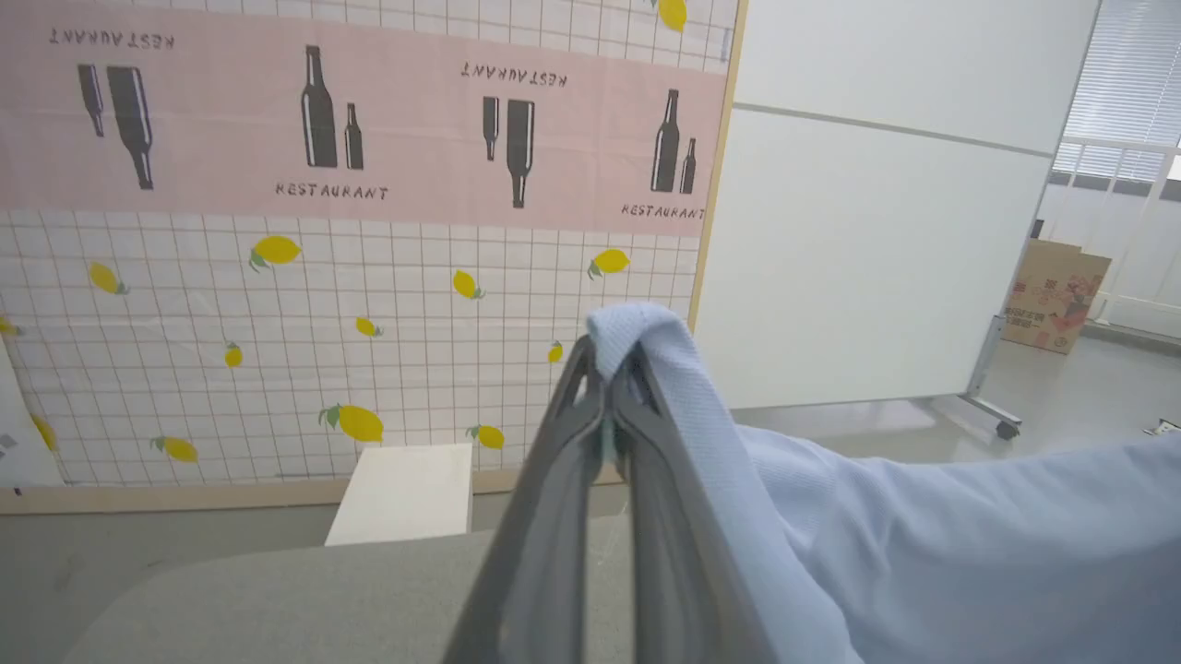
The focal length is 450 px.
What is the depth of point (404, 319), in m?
0.841
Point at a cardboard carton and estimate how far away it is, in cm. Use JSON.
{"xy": [1051, 293], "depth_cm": 226.6}
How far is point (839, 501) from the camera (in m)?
0.157
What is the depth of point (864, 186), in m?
1.156
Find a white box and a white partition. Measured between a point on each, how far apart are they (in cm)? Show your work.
White box: at (402, 492), depth ≈ 82.0 cm
White partition: at (876, 230), depth ≈ 121.0 cm
Gap in the image plane ≈ 126.1 cm
Depth gap = 121.0 − 82.0 = 39.0 cm
Straight-line distance = √(gap in the image plane² + depth gap²) = √(126.1² + 39.0²) = 132.0 cm
